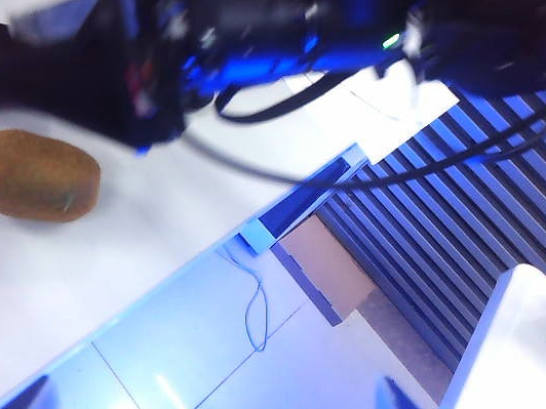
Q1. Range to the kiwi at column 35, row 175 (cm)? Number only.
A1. 25.4

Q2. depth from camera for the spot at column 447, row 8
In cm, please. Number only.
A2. 20.7

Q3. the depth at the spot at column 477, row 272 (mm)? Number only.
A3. 1151

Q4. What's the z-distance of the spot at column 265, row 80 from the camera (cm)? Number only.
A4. 23.3

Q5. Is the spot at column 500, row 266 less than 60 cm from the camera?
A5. No

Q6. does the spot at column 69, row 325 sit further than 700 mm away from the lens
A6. No

